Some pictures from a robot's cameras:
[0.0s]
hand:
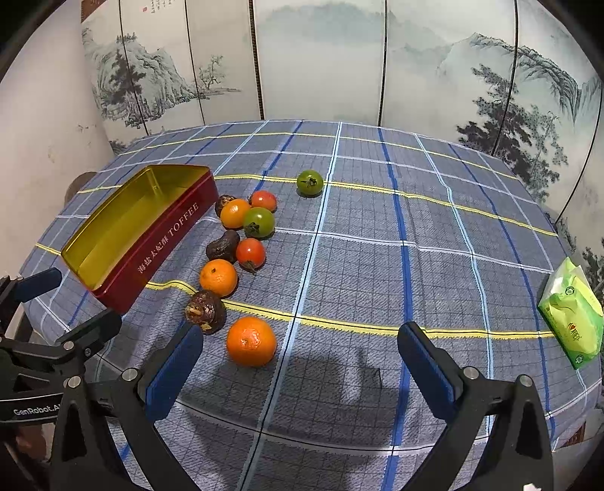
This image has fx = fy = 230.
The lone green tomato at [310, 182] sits 30.1 cm from the camera.
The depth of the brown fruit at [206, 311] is 18.6 cm.
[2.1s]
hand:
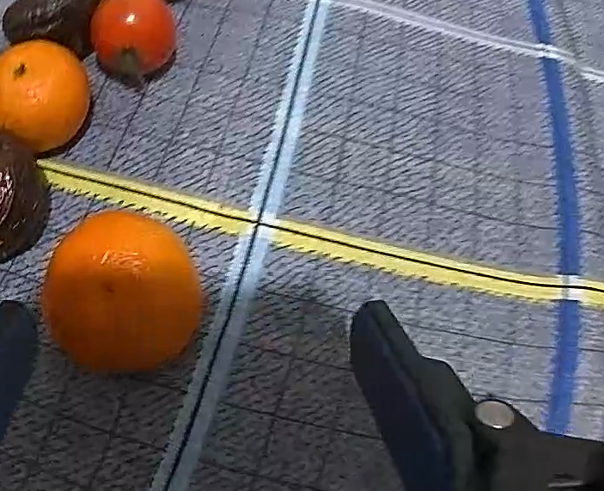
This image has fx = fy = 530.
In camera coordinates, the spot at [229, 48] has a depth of 18.8 cm.
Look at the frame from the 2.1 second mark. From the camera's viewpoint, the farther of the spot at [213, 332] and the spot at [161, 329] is the spot at [213, 332].
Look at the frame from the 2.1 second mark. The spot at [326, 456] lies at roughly 13.5 cm from the camera.
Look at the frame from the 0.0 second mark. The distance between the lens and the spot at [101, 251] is 27.3 cm.
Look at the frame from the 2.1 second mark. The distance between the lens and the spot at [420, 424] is 8.3 cm.
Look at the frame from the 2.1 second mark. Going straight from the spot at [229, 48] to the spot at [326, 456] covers 14.5 cm.
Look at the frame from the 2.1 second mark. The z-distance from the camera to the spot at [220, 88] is 17.9 cm.
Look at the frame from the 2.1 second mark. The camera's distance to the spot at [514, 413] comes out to 8.2 cm.
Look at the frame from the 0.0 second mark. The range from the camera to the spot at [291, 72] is 70.3 cm.
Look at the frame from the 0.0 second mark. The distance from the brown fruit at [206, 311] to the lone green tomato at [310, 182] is 20.9 cm.
